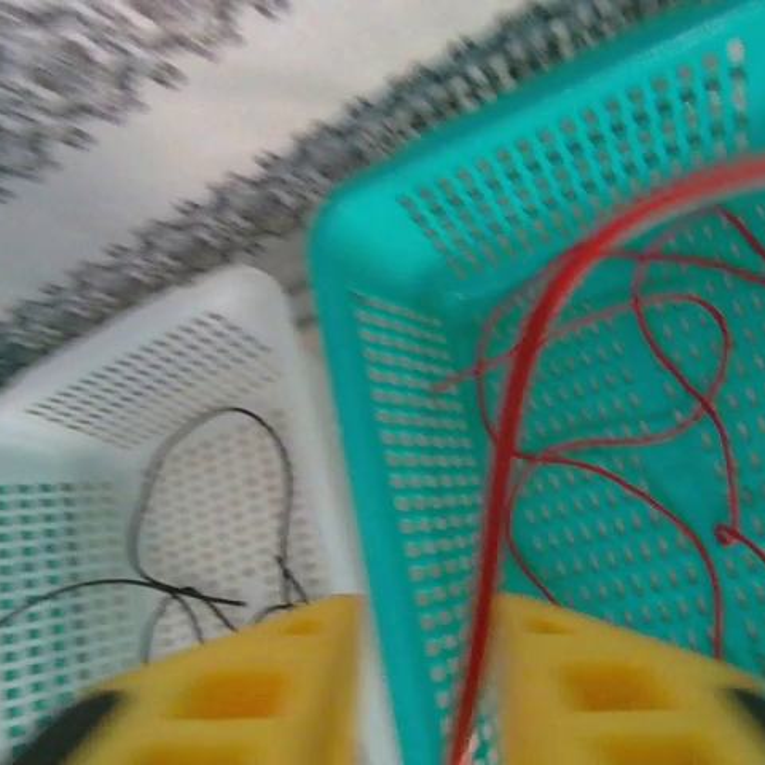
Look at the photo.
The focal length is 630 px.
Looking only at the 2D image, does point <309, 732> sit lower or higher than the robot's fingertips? Lower
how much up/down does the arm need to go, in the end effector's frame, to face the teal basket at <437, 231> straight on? Up 0.2 centimetres
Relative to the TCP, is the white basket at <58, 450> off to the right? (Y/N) N
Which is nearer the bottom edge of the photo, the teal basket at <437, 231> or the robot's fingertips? The robot's fingertips
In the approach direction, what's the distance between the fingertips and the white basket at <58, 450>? 30.4 centimetres
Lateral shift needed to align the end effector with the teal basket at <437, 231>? Right 0.9 centimetres
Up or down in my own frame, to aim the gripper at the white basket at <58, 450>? Down
